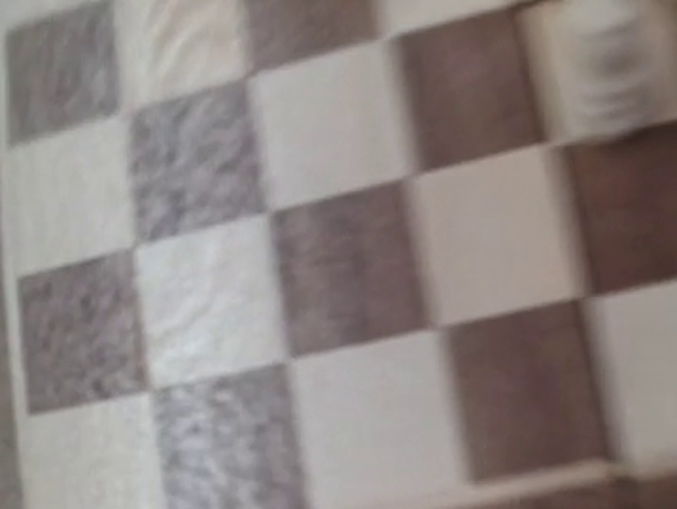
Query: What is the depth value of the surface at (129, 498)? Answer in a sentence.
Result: It's roughly 192 millimetres from the lens.
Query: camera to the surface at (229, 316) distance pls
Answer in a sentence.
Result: I'd estimate 194 millimetres.
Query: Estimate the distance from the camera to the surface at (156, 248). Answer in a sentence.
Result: I'd say 201 millimetres.
